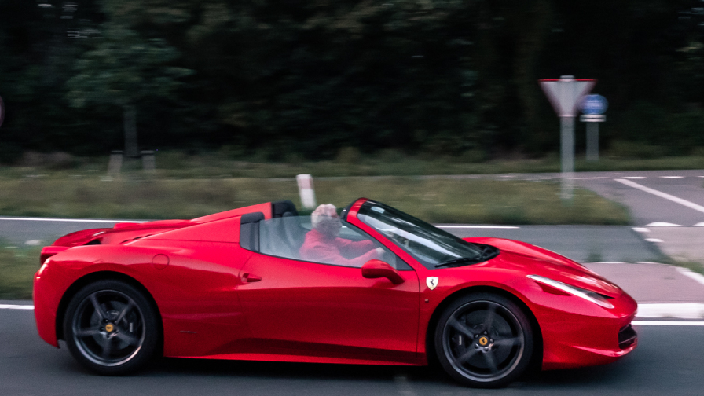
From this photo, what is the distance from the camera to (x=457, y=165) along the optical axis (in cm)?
2570

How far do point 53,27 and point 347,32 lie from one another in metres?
10.4

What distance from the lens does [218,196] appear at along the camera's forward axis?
16.5 meters

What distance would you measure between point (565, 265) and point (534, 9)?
2247 centimetres

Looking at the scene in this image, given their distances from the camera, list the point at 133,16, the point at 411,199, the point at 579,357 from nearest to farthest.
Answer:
the point at 579,357, the point at 411,199, the point at 133,16

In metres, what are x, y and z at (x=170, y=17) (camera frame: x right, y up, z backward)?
(-5.59, 5.55, -26.98)

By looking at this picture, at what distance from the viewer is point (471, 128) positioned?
95.3ft

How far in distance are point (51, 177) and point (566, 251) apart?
51.7ft

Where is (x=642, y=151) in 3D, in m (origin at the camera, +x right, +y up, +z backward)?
(8.88, 1.43, -26.62)

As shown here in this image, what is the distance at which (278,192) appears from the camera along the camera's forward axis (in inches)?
708

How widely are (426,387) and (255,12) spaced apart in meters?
24.2

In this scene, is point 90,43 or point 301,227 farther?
point 90,43

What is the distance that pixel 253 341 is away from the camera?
5.64 m

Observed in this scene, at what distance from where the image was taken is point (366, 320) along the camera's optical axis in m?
5.49

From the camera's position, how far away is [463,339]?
5.46 meters

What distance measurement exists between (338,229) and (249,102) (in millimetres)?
25523

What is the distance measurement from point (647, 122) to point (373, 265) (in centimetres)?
2447

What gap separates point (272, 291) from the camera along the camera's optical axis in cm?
558

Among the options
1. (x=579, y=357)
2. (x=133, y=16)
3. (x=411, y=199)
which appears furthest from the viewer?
(x=133, y=16)

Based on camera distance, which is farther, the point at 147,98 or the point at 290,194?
the point at 147,98

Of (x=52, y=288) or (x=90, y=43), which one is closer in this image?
(x=52, y=288)

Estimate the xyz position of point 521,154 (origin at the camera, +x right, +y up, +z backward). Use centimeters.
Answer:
(549, 141, -2827)

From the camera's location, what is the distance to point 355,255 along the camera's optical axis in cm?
564
